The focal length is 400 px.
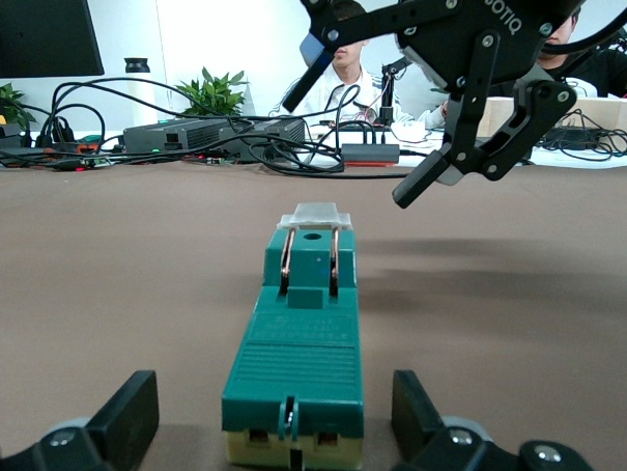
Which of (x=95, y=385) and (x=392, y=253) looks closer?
(x=95, y=385)

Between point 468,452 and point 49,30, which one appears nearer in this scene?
point 468,452

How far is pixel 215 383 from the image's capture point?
16.8cm

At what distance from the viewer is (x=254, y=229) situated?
1.155ft

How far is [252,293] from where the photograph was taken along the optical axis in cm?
24.3

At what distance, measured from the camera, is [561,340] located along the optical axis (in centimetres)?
19.3

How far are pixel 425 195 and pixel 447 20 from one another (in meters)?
0.262

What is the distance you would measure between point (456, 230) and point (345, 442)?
0.841 ft

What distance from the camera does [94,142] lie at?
79.1cm

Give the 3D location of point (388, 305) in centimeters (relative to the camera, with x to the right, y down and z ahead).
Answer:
(4.2, 4.0, 22.8)

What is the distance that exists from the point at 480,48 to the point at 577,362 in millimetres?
162

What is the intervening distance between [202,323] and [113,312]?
54mm

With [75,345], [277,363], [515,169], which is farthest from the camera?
[515,169]

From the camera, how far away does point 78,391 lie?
0.163m

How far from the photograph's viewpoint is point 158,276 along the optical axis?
0.267m

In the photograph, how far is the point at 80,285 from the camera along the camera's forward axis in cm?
25.5

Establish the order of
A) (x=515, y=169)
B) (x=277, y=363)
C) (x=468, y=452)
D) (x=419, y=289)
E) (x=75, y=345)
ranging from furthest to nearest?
(x=515, y=169)
(x=419, y=289)
(x=75, y=345)
(x=277, y=363)
(x=468, y=452)

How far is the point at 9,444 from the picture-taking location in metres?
0.138

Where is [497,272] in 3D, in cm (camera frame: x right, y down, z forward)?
(12.2, 2.5, 26.6)

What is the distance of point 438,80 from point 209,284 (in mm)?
182

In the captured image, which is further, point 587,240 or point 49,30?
point 49,30

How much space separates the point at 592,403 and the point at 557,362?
0.025 m

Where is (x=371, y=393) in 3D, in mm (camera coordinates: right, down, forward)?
(23, 64, 161)
